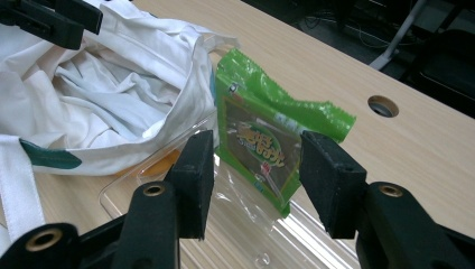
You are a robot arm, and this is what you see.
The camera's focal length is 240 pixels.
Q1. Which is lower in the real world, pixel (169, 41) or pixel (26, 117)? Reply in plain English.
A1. Of pixel (169, 41) and pixel (26, 117), pixel (26, 117) is lower.

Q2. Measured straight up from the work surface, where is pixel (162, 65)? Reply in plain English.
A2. Measured up from the work surface, pixel (162, 65) is at 6 centimetres.

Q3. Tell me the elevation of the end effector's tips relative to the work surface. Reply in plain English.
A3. The tool tip's height over the work surface is 18 centimetres.

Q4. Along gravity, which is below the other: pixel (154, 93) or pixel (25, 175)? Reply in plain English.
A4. Of pixel (154, 93) and pixel (25, 175), pixel (154, 93) is lower.

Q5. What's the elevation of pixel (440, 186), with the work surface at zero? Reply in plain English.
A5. Relative to the work surface, the height of pixel (440, 186) is 0 centimetres.

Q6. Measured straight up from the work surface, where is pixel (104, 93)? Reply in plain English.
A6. Pixel (104, 93) is 3 centimetres above the work surface.

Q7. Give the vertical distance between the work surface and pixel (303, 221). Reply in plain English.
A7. Pixel (303, 221) is 0 centimetres above the work surface.

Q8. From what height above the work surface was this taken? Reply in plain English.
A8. The lens's height over the work surface is 27 centimetres.

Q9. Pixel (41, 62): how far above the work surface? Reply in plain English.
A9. Measured up from the work surface, pixel (41, 62) is at 4 centimetres.

